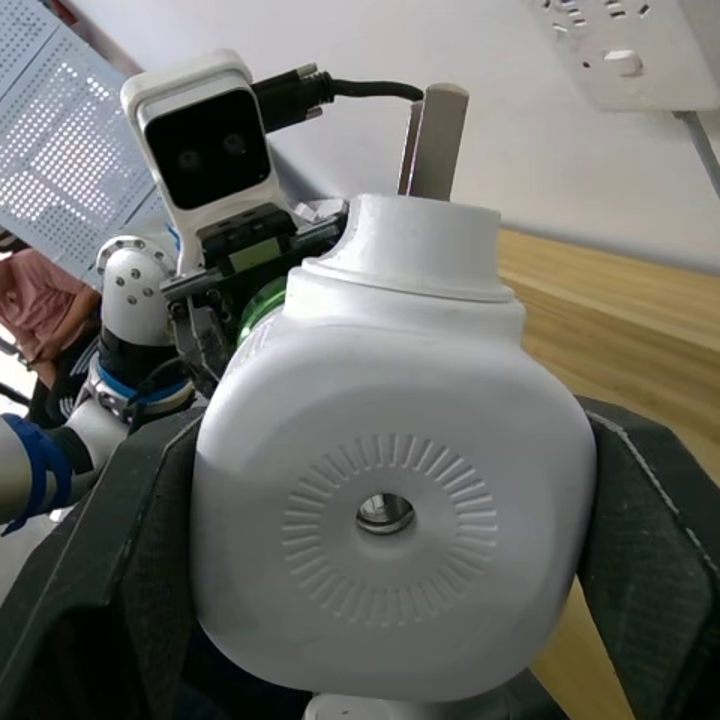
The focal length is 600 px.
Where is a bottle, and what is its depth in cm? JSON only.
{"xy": [395, 465], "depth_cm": 8.0}
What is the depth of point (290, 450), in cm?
7.8
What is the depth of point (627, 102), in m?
0.340
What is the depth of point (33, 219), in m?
1.279
